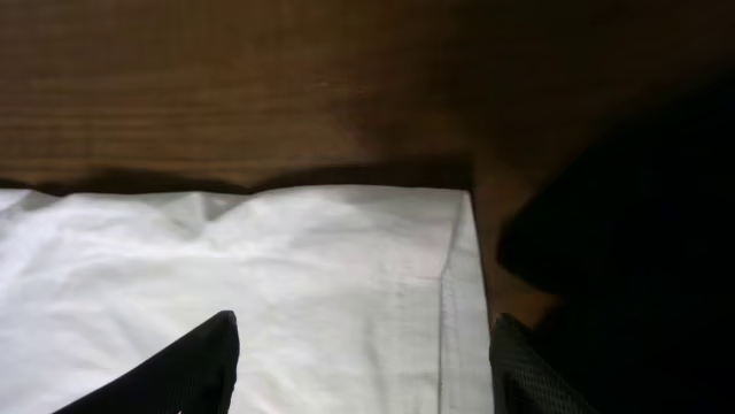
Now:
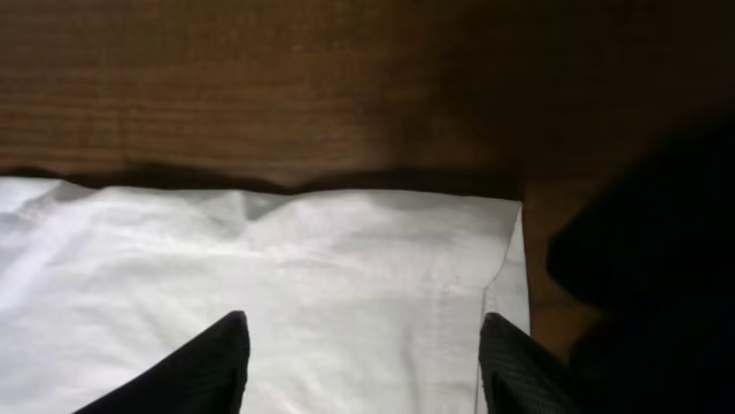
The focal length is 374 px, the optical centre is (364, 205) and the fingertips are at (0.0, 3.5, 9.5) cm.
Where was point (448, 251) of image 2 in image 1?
[400, 243]
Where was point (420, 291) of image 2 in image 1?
[377, 283]
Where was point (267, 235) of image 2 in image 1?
[226, 234]
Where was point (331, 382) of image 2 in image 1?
[300, 377]
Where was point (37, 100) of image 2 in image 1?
[4, 112]
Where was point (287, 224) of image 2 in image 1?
[245, 223]
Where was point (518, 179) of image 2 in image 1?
[472, 168]
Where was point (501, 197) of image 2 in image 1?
[447, 187]
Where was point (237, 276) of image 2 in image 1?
[201, 276]
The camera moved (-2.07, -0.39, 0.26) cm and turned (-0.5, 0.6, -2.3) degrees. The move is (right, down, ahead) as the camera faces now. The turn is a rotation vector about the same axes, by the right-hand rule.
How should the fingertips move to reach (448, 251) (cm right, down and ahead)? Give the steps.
Same point in image 1: (400, 243)
Lens distortion: small
With the camera's turn undone = (400, 243) rotated by (0.5, -0.6, 2.3) degrees = (395, 241)
Disparity in x = 395 − 448 = -53 px
Pixels from centre = 395 − 364 = 31 px
Depth = (focal length × move right − pixels from centre × move ahead) ÷ disparity = (374 × (-2.07) − 31 × 0.26) ÷ (-53) = (-774.18 − 8.06) ÷ (-53) = -782.24 ÷ (-53) = 14.8 cm
Right of the camera = (x − centre x) × depth ÷ focal length = (448 − 364) × 14.8 ÷ 374 = 3.3 cm
Down from the camera = (y − centre y) × depth ÷ focal length = (251 − 205) × 14.8 ÷ 374 = 1.8 cm
Offset = (right, down, depth) − fingertips = (3.3, 1.8, 14.8) − (0.0, 3.5, 9.5) = (3.3, -1.7, 5.3) cm
Would the fingertips close on that exact spot? no
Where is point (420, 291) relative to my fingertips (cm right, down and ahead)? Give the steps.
Same point in image 1: (377, 283)
Lens distortion: small
With the camera's turn undone = (377, 283) rotated by (0.5, -0.6, 2.3) degrees = (370, 280)
Disparity in x = 370 − 420 = -50 px
Pixels from centre = 370 − 364 = 6 px
Depth = (focal length × move right − pixels from centre × move ahead) ÷ disparity = (374 × (-2.07) − 6 × 0.26) ÷ (-50) = (-774.18 − 1.56) ÷ (-50) = -775.74 ÷ (-50) = 15.5 cm
Right of the camera = (x − centre x) × depth ÷ focal length = (420 − 364) × 15.5 ÷ 374 = 2.3 cm
Down from the camera = (y − centre y) × depth ÷ focal length = (291 − 205) × 15.5 ÷ 374 = 3.6 cm
Offset = (right, down, depth) − fingertips = (2.3, 3.6, 15.5) − (0.0, 3.5, 9.5) = (2.3, 0.1, 6.0) cm
Would the fingertips close on that exact spot? no
